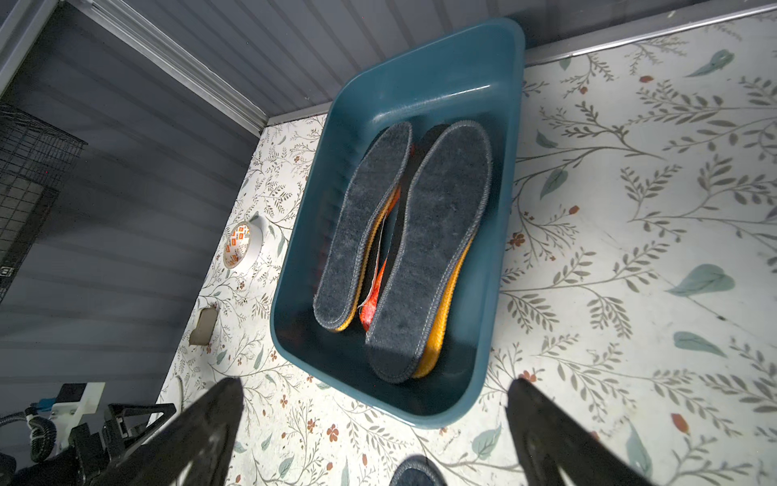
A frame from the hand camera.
Should the gripper head left in the camera's view if it wants to get sideways closer to the grey insole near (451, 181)?

No.

If I nudge the grey insole horizontally to increase its separation from the gripper, does it move right or left?

Right.

